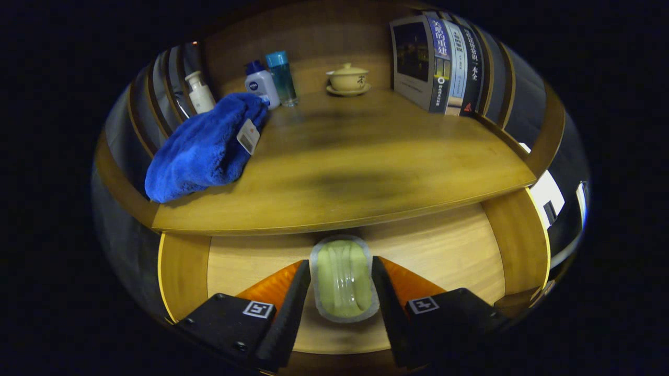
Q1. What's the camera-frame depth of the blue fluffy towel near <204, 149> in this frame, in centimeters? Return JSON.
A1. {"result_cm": 11.6}

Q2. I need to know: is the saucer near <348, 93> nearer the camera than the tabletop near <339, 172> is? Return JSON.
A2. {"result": false}

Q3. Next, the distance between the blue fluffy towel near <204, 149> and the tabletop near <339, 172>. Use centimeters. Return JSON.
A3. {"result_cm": 13.3}

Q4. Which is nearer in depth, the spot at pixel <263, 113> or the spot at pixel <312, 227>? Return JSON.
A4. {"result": "spot at pixel <312, 227>"}

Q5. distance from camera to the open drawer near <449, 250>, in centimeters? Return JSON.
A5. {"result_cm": 20.3}

